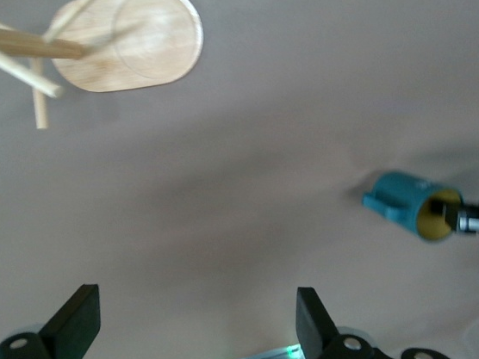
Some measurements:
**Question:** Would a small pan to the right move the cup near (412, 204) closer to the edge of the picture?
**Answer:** no

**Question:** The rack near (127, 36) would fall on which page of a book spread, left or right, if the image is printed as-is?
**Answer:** left

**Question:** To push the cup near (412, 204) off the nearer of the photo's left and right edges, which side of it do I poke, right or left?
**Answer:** left

